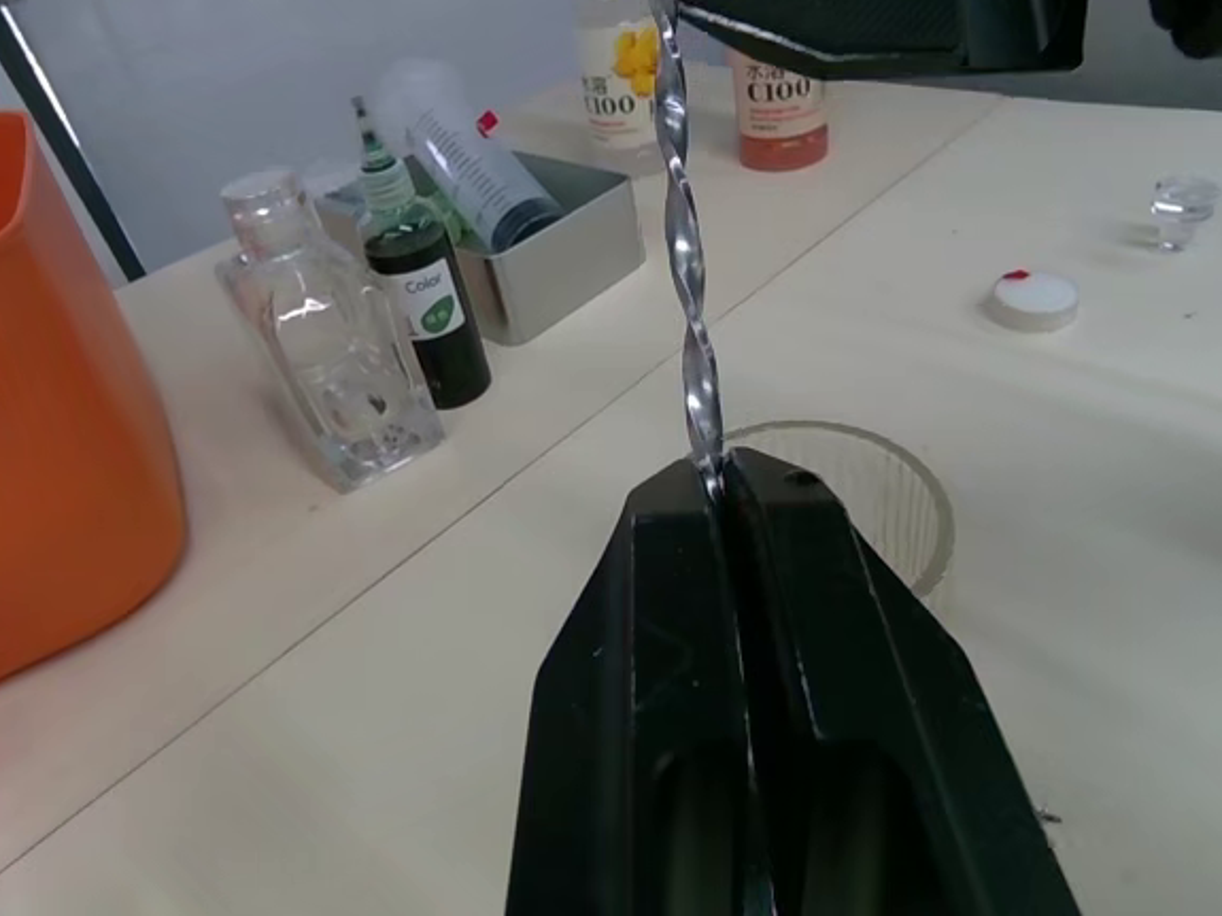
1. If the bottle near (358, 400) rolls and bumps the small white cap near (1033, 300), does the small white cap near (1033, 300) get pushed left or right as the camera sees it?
right
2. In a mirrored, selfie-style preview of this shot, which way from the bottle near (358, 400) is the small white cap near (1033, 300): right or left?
left
